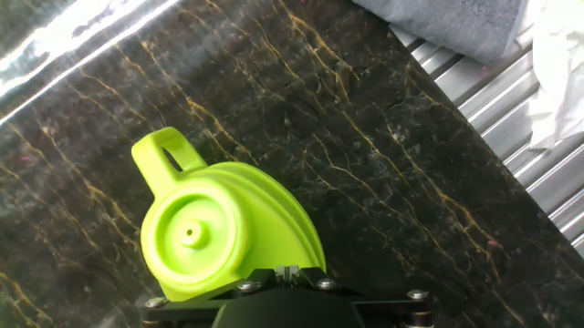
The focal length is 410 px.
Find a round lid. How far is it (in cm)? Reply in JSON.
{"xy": [193, 230], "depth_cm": 29.8}
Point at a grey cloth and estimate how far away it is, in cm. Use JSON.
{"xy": [469, 25], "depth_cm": 43.2}
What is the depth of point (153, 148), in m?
0.328
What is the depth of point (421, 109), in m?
0.459
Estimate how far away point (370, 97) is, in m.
0.460
